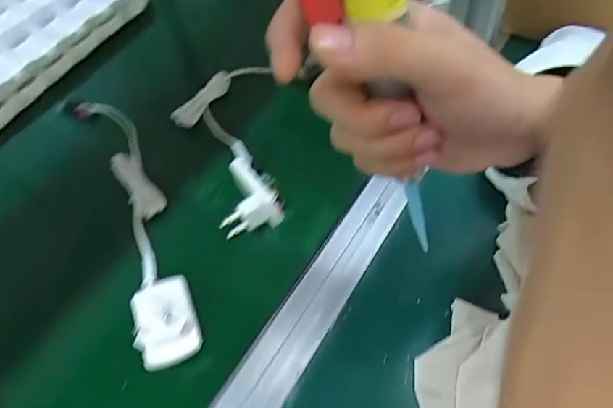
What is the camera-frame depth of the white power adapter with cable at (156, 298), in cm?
40.6
